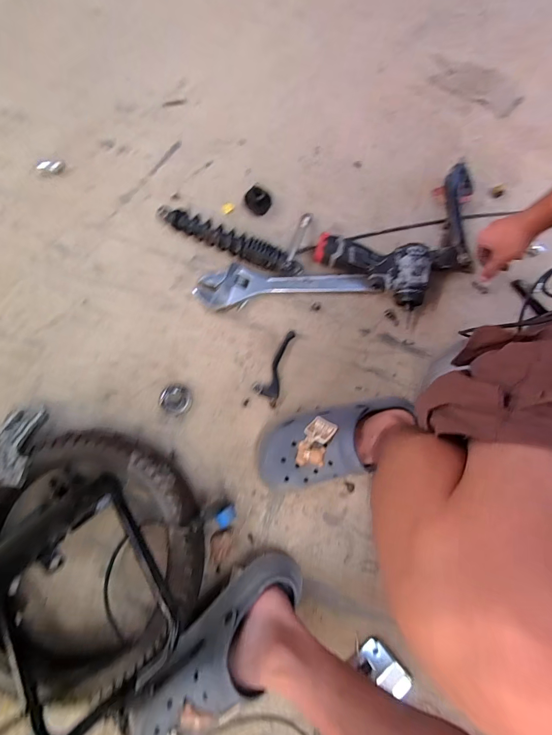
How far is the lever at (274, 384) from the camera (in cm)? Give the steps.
Edges: (295, 333), (258, 394)
True size ~ 12.7 cm
Size in the image = sqrt((295 - 258)**2 + (394 - 333)**2) = 71 px
Focal length ~ 340 px
Distance = focal length * true size / size in the image = 340 * 12.7 / 71 = 60.8 cm
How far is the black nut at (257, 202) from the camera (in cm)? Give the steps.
Edges: (247, 190), (268, 211)
True size ~ 5.5 cm
Size in the image = sqrt((268 - 247)**2 + (211 - 190)**2) = 30 px
Distance = focal length * true size / size in the image = 340 * 5.5 / 30 = 62.3 cm
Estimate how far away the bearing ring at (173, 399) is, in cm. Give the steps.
Edges: (158, 399), (192, 399)
True size ~ 5.8 cm
Size in the image = 192 - 158 = 34 px
Distance = focal length * true size / size in the image = 340 * 5.8 / 34 = 58.0 cm
